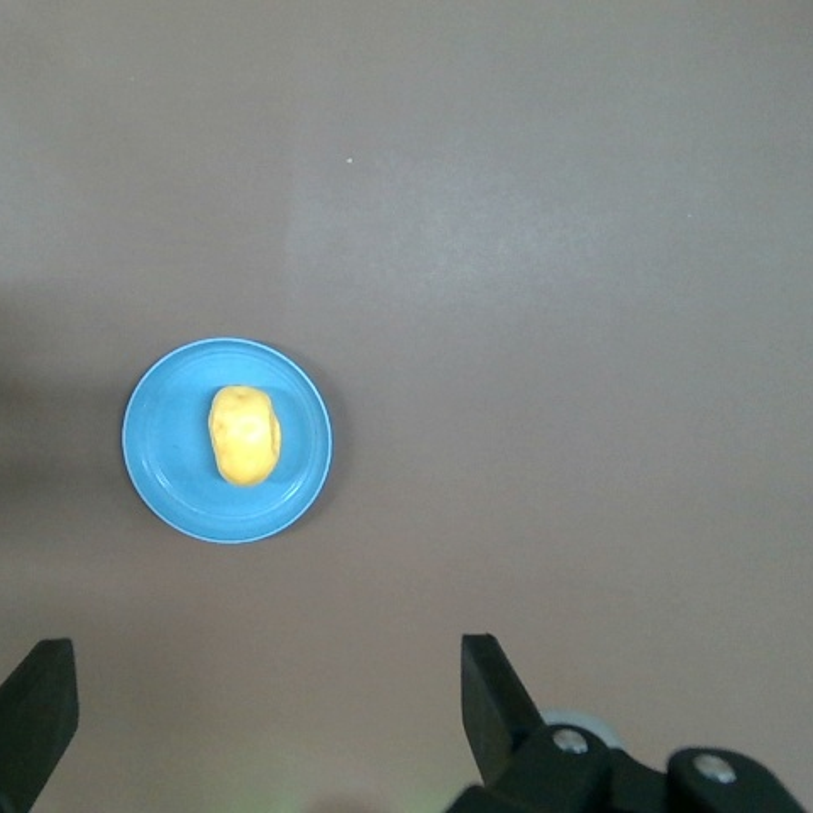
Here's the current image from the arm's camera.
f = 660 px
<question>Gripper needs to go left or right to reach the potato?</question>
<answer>Left</answer>
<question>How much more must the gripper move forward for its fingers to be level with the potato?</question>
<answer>42.6 cm</answer>
